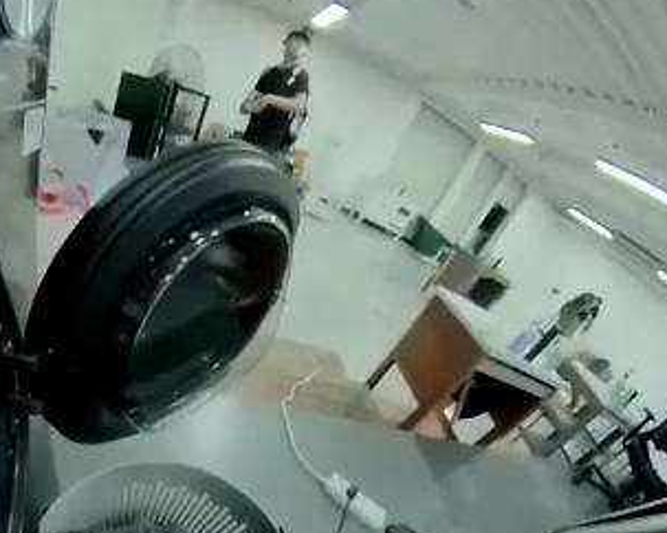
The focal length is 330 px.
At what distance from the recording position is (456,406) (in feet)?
4.573

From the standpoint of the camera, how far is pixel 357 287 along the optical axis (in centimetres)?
341.9

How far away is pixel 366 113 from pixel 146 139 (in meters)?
4.297

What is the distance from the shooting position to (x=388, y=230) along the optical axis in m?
6.880

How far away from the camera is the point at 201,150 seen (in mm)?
305

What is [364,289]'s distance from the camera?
3.473m

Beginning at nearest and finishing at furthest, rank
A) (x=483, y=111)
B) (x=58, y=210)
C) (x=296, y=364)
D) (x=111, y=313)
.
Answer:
(x=111, y=313) < (x=58, y=210) < (x=296, y=364) < (x=483, y=111)

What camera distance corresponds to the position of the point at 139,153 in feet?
8.064

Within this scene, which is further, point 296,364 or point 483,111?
point 483,111

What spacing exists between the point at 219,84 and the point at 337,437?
529.0 cm

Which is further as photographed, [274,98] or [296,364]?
[274,98]

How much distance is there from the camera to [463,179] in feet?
22.545

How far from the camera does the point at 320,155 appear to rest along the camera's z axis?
5.975 m

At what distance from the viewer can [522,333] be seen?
122.1cm

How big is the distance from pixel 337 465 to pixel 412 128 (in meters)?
6.366

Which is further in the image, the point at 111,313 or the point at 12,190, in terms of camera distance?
the point at 111,313

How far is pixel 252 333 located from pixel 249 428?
0.450 metres

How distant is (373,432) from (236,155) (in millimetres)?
1070

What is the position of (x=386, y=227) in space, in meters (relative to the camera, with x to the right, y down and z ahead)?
(1.013, -0.747, 6.849)

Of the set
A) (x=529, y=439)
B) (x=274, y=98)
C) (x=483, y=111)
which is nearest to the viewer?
(x=529, y=439)

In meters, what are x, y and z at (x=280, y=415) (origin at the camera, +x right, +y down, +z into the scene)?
(-0.149, 0.453, 0.952)

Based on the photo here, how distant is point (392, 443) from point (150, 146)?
2722mm

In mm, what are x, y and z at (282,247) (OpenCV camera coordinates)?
(-72, -28, 495)
